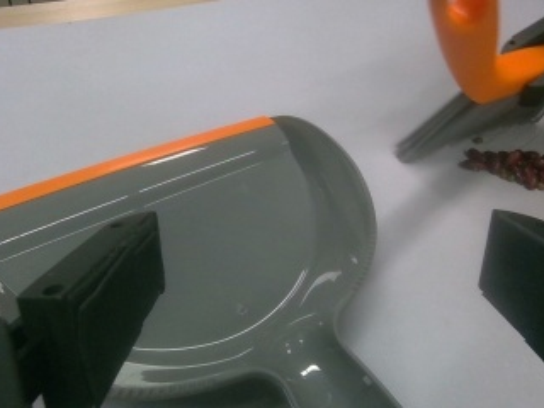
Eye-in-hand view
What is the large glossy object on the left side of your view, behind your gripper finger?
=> A grey dustpan with an orange edge
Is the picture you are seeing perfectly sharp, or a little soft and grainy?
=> A little soft and grainy
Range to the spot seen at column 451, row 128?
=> 23.8 centimeters
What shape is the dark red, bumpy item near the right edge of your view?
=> It is long and narrow, with a knobbly surface.
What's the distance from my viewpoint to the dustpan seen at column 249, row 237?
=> 18.9 centimeters
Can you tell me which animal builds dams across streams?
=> The beaver
